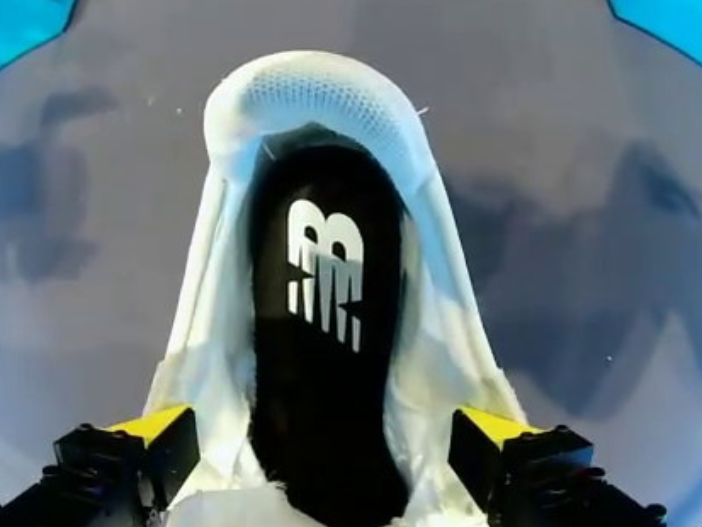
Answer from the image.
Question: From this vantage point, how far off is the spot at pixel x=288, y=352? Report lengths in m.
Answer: 0.142 meters.

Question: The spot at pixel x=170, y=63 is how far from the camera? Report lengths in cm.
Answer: 16.7 centimeters.

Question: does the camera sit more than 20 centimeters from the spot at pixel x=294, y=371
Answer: No.

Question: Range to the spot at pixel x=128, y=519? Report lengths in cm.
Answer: 5.2 centimeters.

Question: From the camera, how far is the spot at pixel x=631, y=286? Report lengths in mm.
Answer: 179 millimeters.

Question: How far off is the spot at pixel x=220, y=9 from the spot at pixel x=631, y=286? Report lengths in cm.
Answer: 30.6 centimeters.

